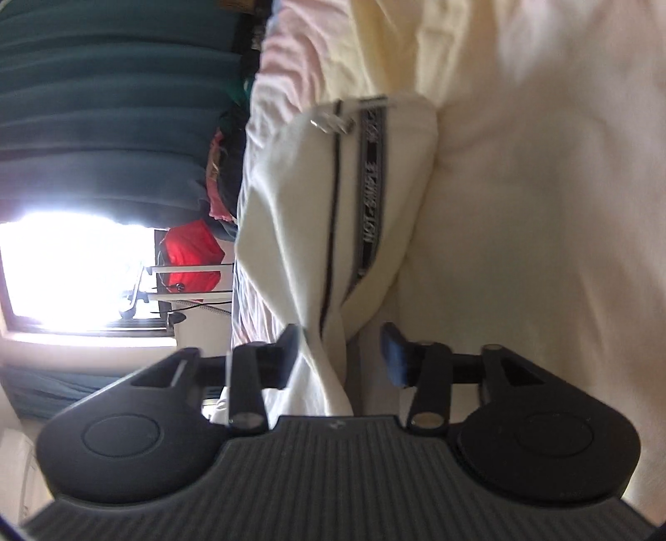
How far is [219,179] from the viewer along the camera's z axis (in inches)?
40.93

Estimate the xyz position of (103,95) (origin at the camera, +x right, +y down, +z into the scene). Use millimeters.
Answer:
(-1181, -821, 1046)

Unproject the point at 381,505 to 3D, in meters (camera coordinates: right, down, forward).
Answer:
(0.007, 0.038, 0.037)

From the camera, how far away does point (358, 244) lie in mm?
141

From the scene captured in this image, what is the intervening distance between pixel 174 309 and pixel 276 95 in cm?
171.0

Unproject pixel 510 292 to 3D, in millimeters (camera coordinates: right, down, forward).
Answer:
(77, 15, 124)

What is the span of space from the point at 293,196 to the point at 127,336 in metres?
2.208

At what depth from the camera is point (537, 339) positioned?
0.109 metres

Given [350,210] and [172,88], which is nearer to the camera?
[350,210]

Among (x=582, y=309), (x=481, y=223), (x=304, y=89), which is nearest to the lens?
(x=582, y=309)

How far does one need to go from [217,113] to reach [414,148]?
1537 millimetres

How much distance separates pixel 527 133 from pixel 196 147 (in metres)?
1.579

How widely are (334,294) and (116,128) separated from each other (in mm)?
1649

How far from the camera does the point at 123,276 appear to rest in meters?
1.162

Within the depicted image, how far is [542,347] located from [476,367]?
51 millimetres

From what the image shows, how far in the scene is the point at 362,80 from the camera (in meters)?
0.230

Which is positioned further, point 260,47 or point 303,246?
point 260,47

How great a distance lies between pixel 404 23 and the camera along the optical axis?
0.183 meters

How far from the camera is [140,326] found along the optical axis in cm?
177.9

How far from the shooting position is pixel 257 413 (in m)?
0.060

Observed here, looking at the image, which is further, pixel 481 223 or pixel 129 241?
pixel 129 241

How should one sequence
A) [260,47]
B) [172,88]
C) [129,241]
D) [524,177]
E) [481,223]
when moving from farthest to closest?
[129,241] > [172,88] > [260,47] > [481,223] > [524,177]

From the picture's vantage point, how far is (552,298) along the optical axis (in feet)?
0.344
